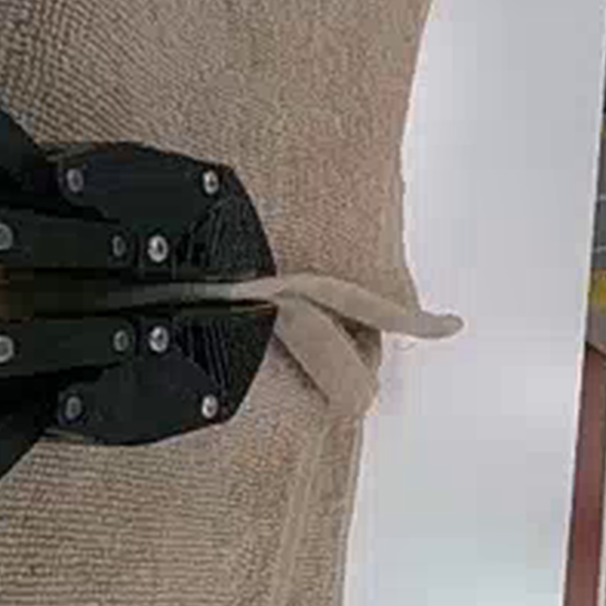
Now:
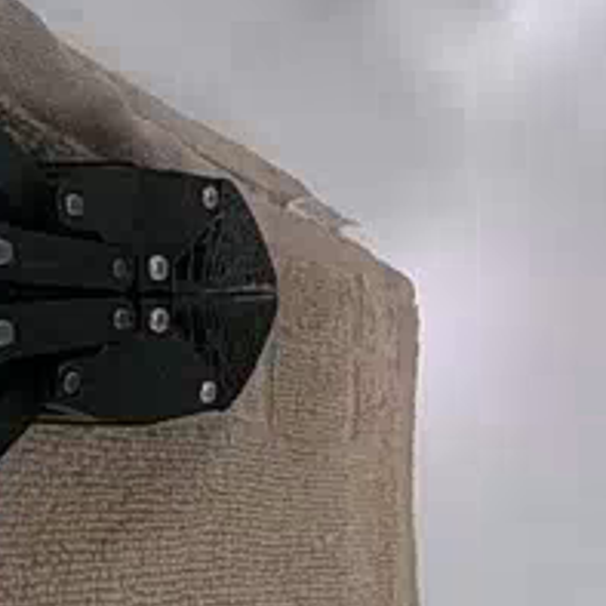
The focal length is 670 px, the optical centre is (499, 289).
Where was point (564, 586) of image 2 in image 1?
[520, 287]
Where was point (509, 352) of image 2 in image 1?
[461, 72]
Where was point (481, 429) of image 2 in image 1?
[444, 143]
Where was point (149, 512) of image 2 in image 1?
moved
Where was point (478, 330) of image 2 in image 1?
[433, 47]
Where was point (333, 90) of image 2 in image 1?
out of view
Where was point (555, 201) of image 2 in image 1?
out of view
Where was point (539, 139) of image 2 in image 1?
out of view
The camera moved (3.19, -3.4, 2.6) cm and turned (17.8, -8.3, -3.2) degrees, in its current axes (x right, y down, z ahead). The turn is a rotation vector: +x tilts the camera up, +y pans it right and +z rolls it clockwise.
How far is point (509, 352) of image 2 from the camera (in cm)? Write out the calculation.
In image 1: (461, 72)
Lens distortion: small
With the camera's turn undone = (461, 72) rotated by (-17.8, 8.3, 3.2) degrees = (564, 288)
Parallax in y = 288 − 352 = -64 px
Pixels from centre = 288 − 289 = -1 px
Depth = (focal length × move down − pixels from centre × move ahead) ÷ parallax = (670 × (-3.4) − (-1) × 2.6) ÷ (-64) = (-2278 − (-2.6)) ÷ (-64) = -2275.4 ÷ (-64) = 35.6 cm
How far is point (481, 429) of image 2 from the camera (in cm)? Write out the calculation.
In image 1: (444, 143)
Lens distortion: small
With the camera's turn undone = (444, 143) rotated by (-17.8, 8.3, 3.2) degrees = (544, 354)
Parallax in y = 354 − 429 = -75 px
Pixels from centre = 354 − 289 = 65 px
Depth = (focal length × move down − pixels from centre × move ahead) ÷ parallax = (670 × (-3.4) − 65 × 2.6) ÷ (-75) = (-2278 − 169) ÷ (-75) = -2447 ÷ (-75) = 32.6 cm
